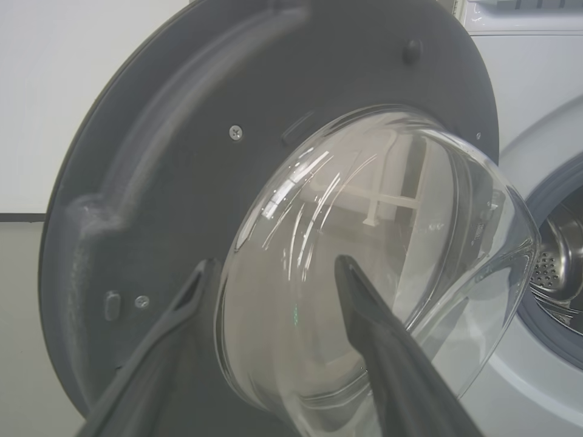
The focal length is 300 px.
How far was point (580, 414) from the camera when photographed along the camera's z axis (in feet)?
1.31

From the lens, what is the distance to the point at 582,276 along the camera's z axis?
0.40m

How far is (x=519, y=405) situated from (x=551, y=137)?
40.4 cm

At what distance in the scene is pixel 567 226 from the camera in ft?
1.28

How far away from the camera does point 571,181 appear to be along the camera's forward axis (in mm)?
367

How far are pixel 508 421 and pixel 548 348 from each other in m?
0.15

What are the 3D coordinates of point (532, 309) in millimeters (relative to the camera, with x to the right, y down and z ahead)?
(351, 132, 420)

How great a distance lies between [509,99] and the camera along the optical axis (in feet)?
1.23

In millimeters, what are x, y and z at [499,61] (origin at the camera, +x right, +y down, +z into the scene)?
(257, -194, 372)

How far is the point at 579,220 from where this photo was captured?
0.38 metres

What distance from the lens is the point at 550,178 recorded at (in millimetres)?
380

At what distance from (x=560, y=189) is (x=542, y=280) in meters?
0.13

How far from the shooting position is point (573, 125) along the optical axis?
35.5cm

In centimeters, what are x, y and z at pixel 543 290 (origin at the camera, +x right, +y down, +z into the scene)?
(36.2, 10.3, 41.8)

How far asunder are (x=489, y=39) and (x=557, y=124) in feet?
0.44

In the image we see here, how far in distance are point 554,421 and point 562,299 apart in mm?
191

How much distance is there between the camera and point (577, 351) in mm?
399
